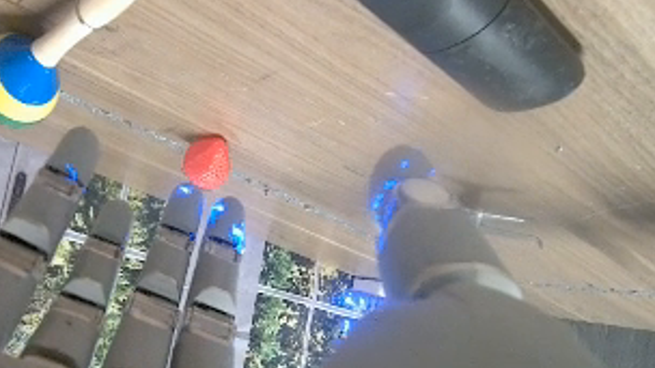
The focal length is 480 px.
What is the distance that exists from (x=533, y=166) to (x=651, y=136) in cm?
6.8

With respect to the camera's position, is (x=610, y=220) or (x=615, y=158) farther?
(x=610, y=220)

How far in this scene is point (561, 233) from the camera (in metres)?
0.47

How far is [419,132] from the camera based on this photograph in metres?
0.34

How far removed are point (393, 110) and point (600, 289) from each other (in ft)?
1.37

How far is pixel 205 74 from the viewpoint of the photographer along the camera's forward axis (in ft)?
1.05

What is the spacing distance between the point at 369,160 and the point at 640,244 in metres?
0.23

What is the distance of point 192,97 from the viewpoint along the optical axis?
14.05 inches

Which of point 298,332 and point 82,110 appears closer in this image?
point 82,110

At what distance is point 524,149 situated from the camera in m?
0.34

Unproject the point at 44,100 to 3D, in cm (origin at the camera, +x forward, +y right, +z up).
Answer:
(30.0, -18.9, 5.5)

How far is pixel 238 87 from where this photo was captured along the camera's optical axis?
328mm

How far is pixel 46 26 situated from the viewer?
294 millimetres

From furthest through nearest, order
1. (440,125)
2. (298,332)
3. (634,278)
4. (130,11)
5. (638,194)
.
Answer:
(298,332) > (634,278) > (638,194) > (440,125) > (130,11)

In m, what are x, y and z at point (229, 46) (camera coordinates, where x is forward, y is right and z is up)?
(0.283, -0.058, 0.071)

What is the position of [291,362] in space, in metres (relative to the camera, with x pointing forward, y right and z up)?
(0.852, -0.065, -0.298)

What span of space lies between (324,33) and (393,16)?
0.06 meters

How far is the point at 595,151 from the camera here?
0.33m

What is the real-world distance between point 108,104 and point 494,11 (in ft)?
1.01

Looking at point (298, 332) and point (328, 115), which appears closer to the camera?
point (328, 115)

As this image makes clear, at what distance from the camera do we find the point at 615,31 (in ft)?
0.76

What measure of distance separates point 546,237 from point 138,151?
1.313 ft

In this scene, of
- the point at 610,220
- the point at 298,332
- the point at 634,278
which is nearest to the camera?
the point at 610,220
